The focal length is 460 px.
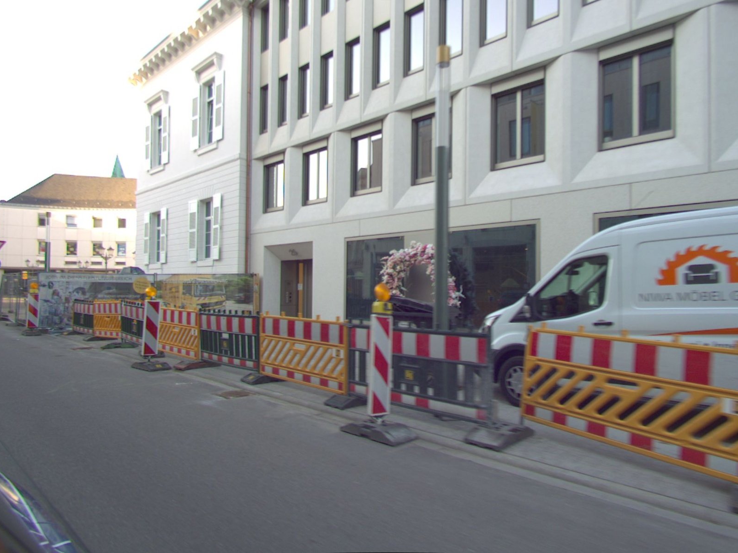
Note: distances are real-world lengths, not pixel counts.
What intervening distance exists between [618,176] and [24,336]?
1711cm

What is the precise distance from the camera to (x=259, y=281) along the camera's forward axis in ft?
60.2

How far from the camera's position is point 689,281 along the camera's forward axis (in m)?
4.75

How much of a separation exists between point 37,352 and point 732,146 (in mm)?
15213

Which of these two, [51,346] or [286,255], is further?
[286,255]

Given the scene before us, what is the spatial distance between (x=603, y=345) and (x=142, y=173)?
27.4 meters

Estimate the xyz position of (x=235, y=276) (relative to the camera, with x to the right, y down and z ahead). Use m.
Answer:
(-5.13, -0.01, 18.02)

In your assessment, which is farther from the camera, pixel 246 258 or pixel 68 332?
pixel 246 258

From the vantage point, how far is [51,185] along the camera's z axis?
224 ft

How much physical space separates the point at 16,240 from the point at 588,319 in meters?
75.5

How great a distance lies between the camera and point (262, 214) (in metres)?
18.8

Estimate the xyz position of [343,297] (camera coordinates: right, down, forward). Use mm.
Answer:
(-801, 649, 14863)

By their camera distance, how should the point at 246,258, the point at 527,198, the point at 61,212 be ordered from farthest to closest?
the point at 61,212
the point at 246,258
the point at 527,198

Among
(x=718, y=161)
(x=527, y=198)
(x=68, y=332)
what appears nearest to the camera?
(x=718, y=161)

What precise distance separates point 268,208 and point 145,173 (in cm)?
1123

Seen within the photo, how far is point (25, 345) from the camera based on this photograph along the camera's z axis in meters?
12.6

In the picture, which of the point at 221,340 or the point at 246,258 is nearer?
the point at 221,340

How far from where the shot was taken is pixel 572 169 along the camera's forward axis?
973 cm

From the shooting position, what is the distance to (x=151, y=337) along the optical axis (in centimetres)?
910

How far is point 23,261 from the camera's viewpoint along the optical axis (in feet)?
207

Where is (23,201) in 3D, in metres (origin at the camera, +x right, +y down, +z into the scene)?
(-46.60, -9.82, 64.28)

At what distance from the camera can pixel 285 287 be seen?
18562mm

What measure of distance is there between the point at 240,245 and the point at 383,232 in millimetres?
7588
